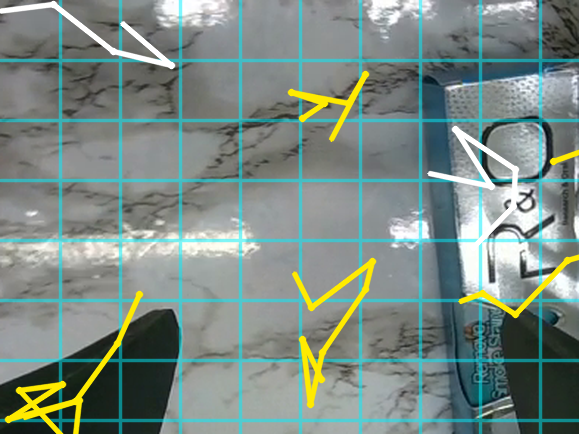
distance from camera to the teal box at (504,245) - 206 mm
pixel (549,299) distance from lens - 211 mm
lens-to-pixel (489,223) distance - 204 mm
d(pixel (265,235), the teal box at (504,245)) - 101 mm
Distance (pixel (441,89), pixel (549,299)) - 91 mm
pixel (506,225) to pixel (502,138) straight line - 32 mm
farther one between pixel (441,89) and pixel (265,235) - Pixel (265,235)
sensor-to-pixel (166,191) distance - 252 mm
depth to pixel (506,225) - 203 mm
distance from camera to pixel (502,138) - 195 mm
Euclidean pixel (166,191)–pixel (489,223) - 133 mm
